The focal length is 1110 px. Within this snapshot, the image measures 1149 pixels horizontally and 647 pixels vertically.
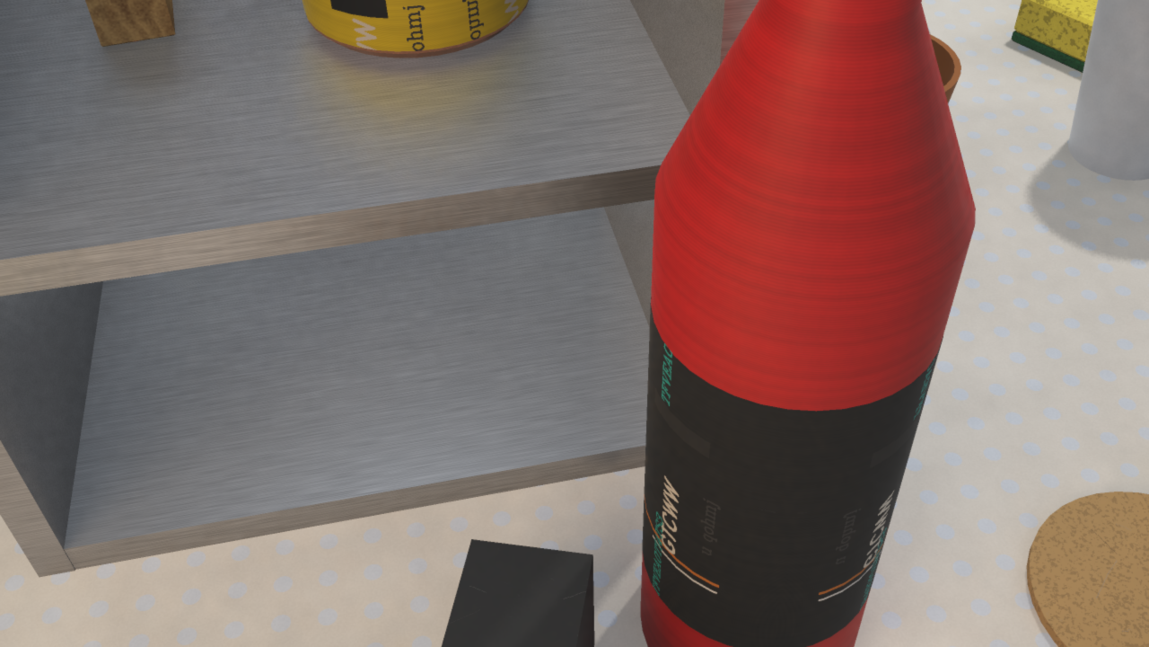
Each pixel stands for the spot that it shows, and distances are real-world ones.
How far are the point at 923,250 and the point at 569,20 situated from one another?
0.211m

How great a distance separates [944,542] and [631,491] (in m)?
0.119

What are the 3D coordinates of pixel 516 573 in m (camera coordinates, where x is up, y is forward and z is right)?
(-0.078, 0.348, -0.018)

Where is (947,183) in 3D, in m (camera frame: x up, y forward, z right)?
(0.031, 0.243, 0.082)

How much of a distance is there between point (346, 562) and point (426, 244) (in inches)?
6.73

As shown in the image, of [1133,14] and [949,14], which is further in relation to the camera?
[949,14]

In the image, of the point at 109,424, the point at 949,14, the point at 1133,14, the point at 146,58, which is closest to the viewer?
the point at 146,58

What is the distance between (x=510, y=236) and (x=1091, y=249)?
0.919 ft

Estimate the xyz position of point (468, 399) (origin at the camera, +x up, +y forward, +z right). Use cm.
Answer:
(-3.1, 45.7, -4.4)

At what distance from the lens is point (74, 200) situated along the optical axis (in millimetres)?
339

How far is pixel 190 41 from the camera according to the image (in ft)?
1.339

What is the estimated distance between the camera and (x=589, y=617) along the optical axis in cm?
36.0

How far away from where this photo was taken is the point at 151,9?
1.319 ft

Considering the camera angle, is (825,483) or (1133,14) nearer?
(825,483)

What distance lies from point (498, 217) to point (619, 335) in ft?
0.485

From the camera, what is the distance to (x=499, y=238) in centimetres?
53.3

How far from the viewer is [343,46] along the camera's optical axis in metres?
0.401

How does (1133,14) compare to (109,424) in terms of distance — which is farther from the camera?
(1133,14)

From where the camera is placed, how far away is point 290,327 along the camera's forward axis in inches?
19.32

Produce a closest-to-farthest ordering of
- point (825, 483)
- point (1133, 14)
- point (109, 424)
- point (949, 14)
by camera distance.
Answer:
point (825, 483) → point (109, 424) → point (1133, 14) → point (949, 14)

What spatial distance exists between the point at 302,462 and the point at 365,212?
0.140m

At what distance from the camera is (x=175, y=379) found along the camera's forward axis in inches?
18.47

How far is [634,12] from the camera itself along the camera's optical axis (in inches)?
16.41
